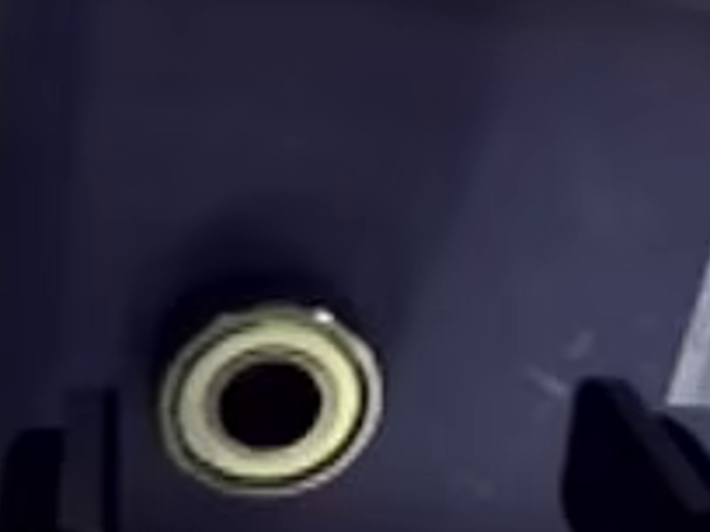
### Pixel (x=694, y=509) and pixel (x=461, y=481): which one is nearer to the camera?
The nearer one is pixel (x=694, y=509).

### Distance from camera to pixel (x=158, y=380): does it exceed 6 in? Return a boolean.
True

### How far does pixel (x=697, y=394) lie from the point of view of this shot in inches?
That's 9.0 in.

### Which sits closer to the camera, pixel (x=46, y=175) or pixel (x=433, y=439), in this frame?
I'd say pixel (x=46, y=175).

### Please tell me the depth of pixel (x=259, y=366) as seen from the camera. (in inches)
About 8.0 in.

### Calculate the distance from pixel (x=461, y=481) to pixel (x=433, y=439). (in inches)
Roughly 0.4 in.

